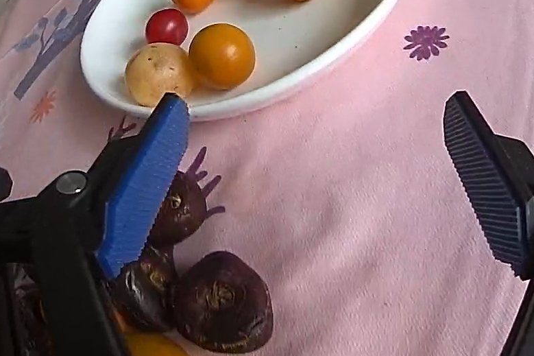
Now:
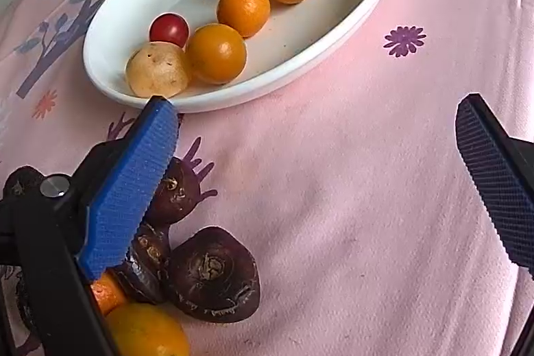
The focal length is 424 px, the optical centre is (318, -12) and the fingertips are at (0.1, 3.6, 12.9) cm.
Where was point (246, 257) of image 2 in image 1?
[259, 285]
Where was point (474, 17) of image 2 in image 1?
[501, 17]
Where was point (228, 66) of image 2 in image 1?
[236, 70]
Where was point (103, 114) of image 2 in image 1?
[101, 120]
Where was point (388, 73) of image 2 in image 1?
[409, 78]
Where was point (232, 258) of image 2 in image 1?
[242, 286]
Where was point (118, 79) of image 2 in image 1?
[116, 83]
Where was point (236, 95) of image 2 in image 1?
[244, 103]
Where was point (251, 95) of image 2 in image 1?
[260, 103]
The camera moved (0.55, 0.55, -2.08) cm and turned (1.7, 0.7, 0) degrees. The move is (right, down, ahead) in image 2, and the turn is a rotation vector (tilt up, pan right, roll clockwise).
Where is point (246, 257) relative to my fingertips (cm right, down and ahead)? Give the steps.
Match in image 1: (259, 285)
Lens distortion: too large to triangulate
Depth ≈ 15.1 cm
Right of the camera ≈ -3.0 cm
Down from the camera ≈ 11.4 cm
Offset = (right, down, depth) − fingertips = (-3.0, 11.4, 15.1) − (0.1, 3.6, 12.9) = (-3.1, 7.8, 2.2) cm
Would the fingertips close on that exact spot? no
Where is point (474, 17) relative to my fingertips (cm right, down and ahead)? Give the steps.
Match in image 1: (501, 17)
Lens distortion: too large to triangulate
Depth ≈ 24.5 cm
Right of the camera ≈ 9.5 cm
Down from the camera ≈ 1.7 cm
Offset = (right, down, depth) − fingertips = (9.5, 1.7, 24.5) − (0.1, 3.6, 12.9) = (9.4, -1.9, 11.6) cm
Would the fingertips close on that exact spot? no
